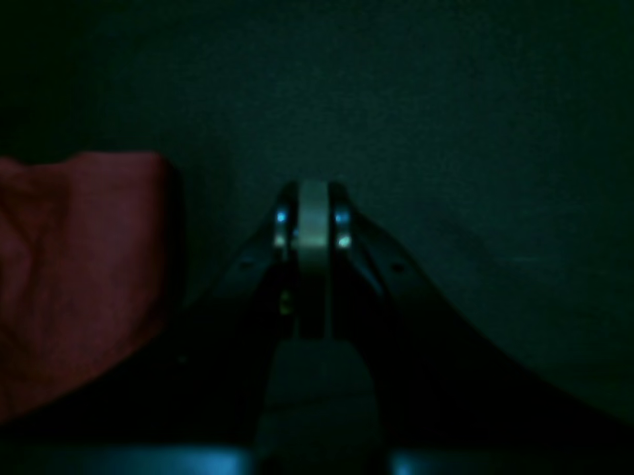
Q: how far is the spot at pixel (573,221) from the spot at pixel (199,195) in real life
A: 8.0in
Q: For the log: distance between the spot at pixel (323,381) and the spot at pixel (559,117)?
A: 7.5in
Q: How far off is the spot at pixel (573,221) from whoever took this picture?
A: 7.6in
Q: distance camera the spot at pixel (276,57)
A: 7.5in
